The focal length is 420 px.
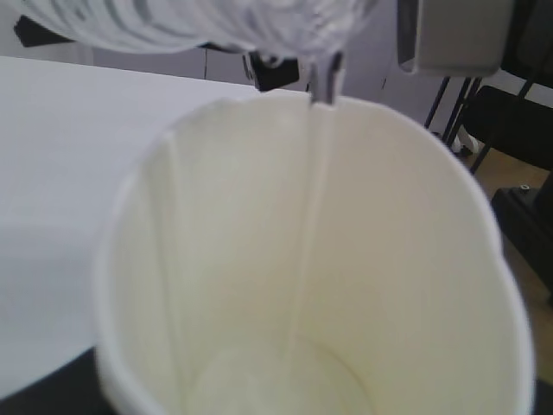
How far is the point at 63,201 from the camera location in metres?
0.283

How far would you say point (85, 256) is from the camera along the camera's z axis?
249mm

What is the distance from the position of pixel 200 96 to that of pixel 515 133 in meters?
1.063

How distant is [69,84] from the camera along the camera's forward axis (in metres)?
0.416

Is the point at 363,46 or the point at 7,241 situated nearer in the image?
the point at 7,241

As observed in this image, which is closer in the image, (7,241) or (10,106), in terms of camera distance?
(7,241)

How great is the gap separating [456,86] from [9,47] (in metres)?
1.566

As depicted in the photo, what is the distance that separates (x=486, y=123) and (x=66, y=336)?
4.529 feet

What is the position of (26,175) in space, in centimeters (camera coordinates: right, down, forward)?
(-17.3, -1.2, 29.7)

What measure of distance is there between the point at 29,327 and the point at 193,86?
315 mm

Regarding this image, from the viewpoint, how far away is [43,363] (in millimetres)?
194

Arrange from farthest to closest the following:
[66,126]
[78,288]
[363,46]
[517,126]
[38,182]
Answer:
[363,46]
[517,126]
[66,126]
[38,182]
[78,288]

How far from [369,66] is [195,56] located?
0.688 meters

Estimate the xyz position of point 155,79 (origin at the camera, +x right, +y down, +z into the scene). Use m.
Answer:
(-0.131, -0.124, 0.461)

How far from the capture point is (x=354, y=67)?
1.704 metres

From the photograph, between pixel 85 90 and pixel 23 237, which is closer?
pixel 23 237

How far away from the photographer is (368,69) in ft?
5.627

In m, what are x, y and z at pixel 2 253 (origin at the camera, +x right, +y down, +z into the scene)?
(-0.153, 0.034, 0.240)

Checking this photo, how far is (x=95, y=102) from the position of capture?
397 millimetres

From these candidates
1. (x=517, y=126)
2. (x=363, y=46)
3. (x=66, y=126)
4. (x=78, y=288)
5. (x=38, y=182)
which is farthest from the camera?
(x=363, y=46)

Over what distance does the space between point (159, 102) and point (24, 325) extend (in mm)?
262

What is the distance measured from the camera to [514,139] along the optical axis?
3.932 feet

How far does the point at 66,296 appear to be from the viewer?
8.88 inches
